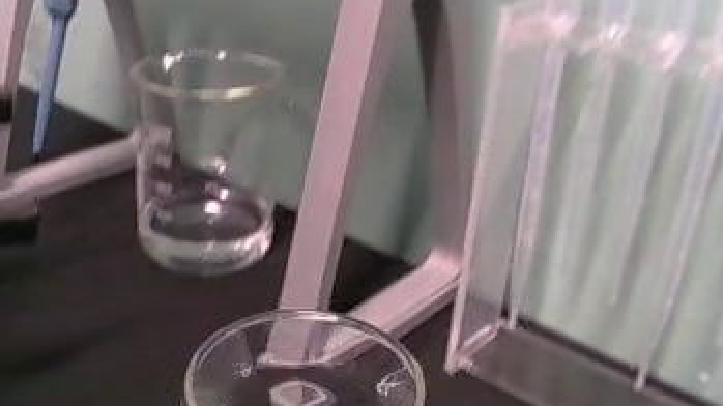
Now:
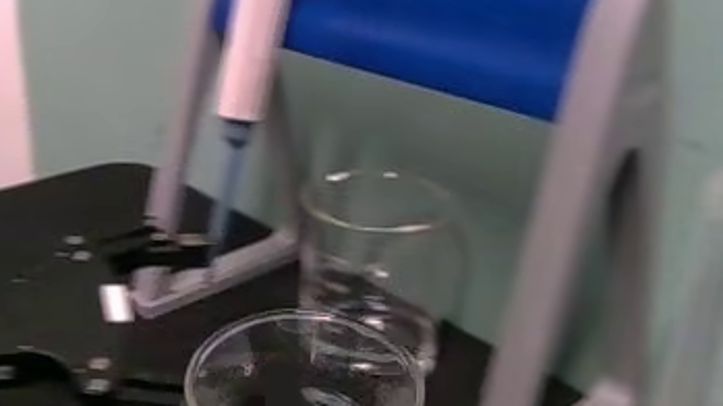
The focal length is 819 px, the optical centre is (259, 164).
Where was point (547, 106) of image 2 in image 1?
out of view
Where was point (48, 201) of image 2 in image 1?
out of view
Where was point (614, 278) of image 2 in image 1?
[433, 137]
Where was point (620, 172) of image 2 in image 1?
[423, 15]
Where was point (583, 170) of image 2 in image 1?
[374, 1]
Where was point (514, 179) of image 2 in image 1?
hidden
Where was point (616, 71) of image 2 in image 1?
out of view
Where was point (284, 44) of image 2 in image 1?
out of view
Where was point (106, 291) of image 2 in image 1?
out of view
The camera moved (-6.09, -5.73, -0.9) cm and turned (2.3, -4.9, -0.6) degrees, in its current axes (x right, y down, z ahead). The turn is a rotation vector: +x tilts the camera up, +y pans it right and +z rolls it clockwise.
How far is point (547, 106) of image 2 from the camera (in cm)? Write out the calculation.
Same point in image 1: out of view, so can't triangulate
Depth by eye ≈ 36.6 cm
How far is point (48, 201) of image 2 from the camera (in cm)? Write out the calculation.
Same point in image 1: out of view, so can't triangulate
Depth by eye ≈ 75.5 cm
